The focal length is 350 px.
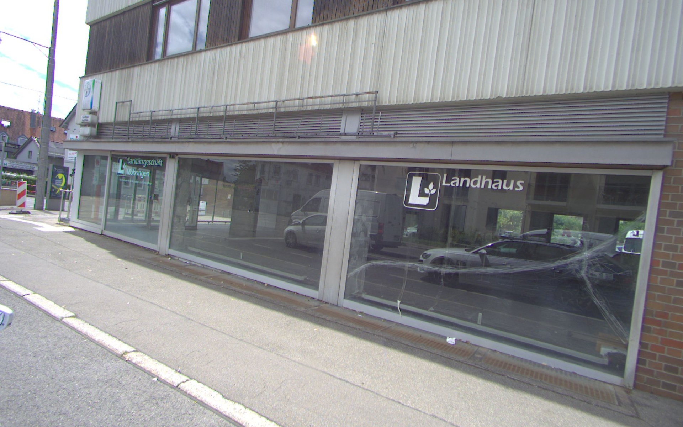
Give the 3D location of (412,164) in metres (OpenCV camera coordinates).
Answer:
(0.99, -0.81, 5.05)

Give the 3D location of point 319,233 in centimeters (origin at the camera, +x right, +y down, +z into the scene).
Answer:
(-83, 35, 1249)

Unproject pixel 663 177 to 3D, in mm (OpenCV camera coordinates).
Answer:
(3298, -456, 3607)

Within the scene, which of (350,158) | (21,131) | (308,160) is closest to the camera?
(350,158)

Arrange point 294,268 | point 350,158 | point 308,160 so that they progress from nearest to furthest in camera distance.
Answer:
1. point 350,158
2. point 308,160
3. point 294,268

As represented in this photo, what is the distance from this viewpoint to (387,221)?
17.9 metres

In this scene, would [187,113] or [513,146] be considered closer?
[513,146]

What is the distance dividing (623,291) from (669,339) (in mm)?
10470

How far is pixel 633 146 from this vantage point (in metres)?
3.48

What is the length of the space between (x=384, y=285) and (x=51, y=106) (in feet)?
73.0

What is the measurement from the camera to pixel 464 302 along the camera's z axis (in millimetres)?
6591

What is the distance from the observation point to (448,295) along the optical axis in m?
7.06

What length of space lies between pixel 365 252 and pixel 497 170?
249 cm

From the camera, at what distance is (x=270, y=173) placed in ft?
42.6

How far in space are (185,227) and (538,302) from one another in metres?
8.32

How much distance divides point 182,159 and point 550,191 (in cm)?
1277

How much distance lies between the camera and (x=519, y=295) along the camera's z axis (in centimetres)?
804

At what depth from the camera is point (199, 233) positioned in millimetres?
12650

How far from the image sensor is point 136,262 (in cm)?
729

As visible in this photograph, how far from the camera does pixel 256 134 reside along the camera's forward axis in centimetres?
677

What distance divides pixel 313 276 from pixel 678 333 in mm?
5420

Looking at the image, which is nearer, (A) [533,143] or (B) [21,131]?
(A) [533,143]

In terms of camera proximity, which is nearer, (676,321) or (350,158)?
(676,321)
